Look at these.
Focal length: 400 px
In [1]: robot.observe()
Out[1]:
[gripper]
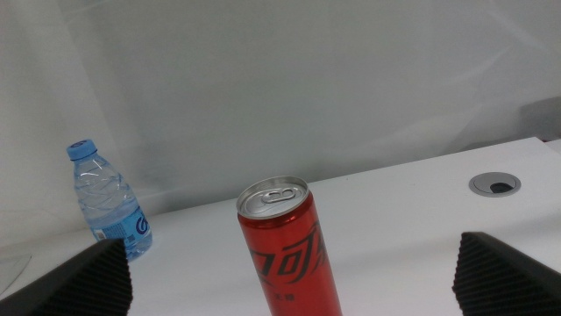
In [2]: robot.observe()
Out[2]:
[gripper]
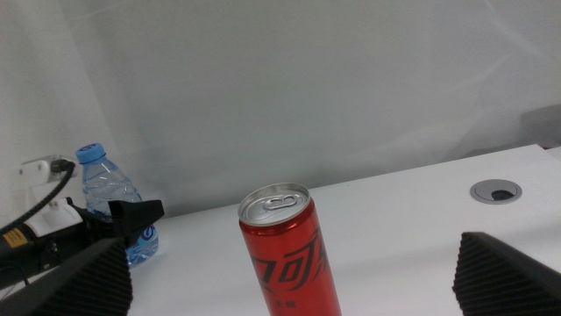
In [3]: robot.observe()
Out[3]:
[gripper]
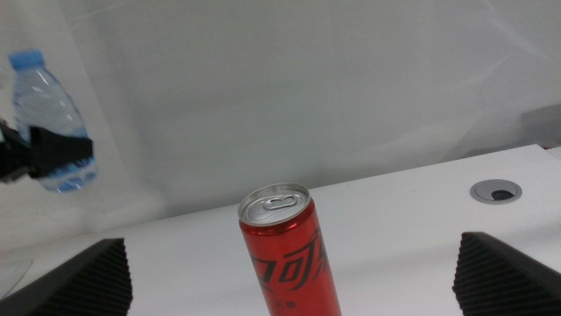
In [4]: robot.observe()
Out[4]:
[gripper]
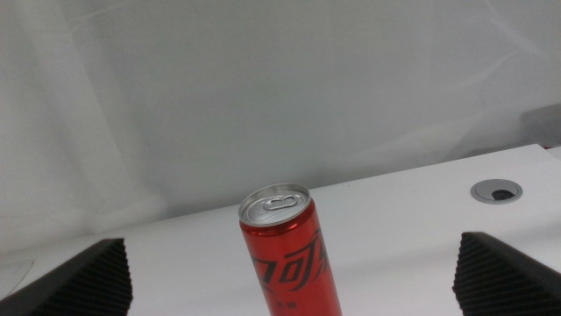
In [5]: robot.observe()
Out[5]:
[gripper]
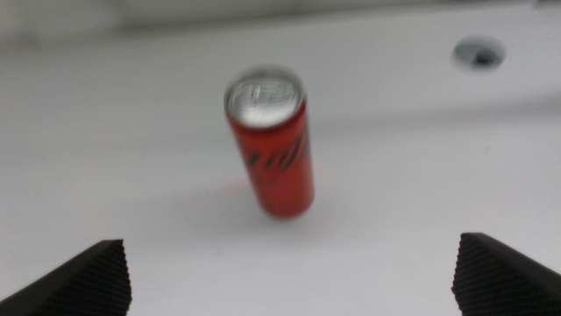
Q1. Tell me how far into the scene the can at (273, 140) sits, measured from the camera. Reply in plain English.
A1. Roughly 0.249 meters.

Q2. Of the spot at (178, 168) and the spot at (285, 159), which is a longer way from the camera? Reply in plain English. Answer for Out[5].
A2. The spot at (178, 168) is further away.

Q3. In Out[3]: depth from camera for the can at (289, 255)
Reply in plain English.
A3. It's roughly 0.262 meters from the lens.

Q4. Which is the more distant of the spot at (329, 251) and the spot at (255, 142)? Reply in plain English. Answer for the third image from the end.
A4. The spot at (255, 142), I'd say.

